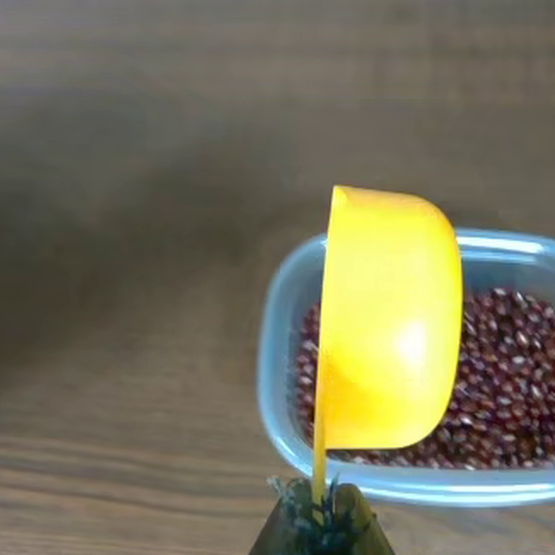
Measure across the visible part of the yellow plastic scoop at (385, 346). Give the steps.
Actual size ≈ 2.8 cm
Edge pixels: (321, 343), (459, 351)
Apparent size = √((459 − 321)² + (351 − 343)²) = 138 px
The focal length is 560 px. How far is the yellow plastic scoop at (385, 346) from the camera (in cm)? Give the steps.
Depth = focal length × actual size / apparent size = 560 × 2.8 / 138 = 11.4 cm
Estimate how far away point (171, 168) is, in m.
0.364
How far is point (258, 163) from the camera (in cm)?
36.5
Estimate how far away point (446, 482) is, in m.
0.222
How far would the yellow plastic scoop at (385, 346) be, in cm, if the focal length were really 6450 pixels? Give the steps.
Depth = focal length × actual size / apparent size = 6450 × 2.8 / 138 = 130.9 cm
